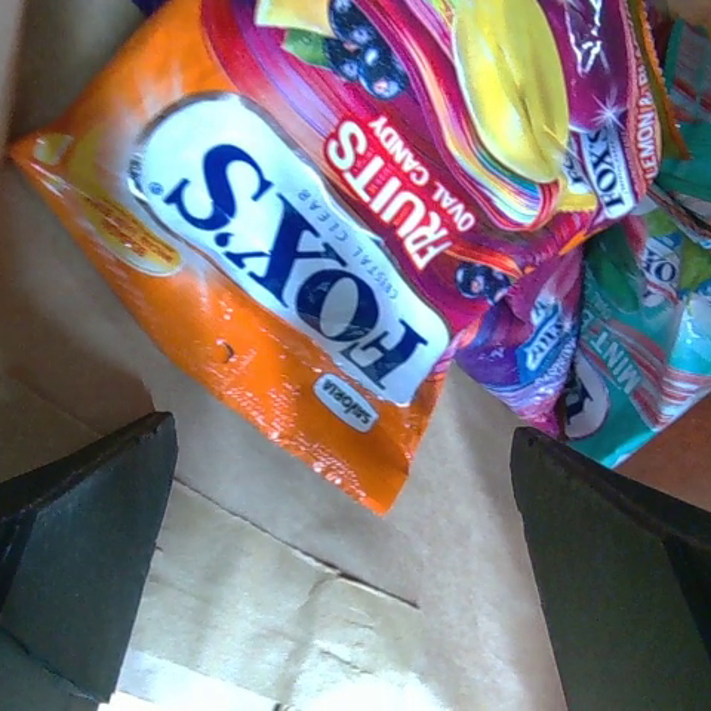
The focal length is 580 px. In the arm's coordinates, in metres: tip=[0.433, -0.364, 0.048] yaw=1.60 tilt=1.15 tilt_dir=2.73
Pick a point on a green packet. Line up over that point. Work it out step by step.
Green packet: pixel (683, 296)
Where the gripper would land: (321, 431)
Error right in the picture: about 0.107 m
Error up in the picture: about 0.046 m
Picture right, in the arm's axes = (cos(yaw), sin(yaw)) = (cos(1.60), sin(1.60)) = (-0.029, 1.000)
Picture up, in the arm's axes = (-sin(yaw), cos(yaw)) = (-1.000, -0.029)
Move = error right * picture right + error up * picture up = 0.107 * (-0.029, 1.000) + 0.046 * (-1.000, -0.029) = (-0.049, 0.106) m
Goal = tip + move = (0.433, -0.364) + (-0.049, 0.106) = (0.384, -0.258) m
Distance to move = sqrt((-0.049)^2 + 0.106^2) = 0.117 m
Lined up before moving (within 0.02 m)? 0.117 >= 0.02, so no
